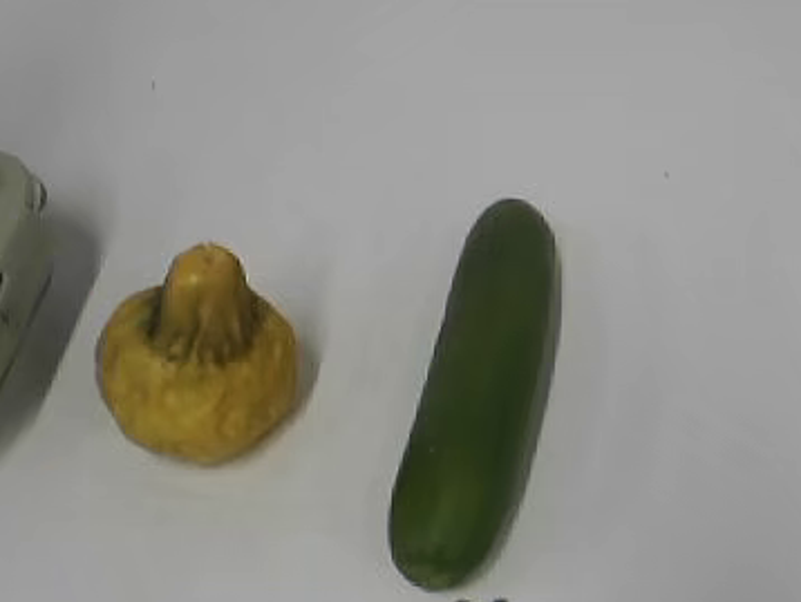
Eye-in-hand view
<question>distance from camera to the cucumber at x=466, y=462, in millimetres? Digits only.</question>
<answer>375</answer>
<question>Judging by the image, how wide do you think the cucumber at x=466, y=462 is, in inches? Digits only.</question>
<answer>1.8</answer>
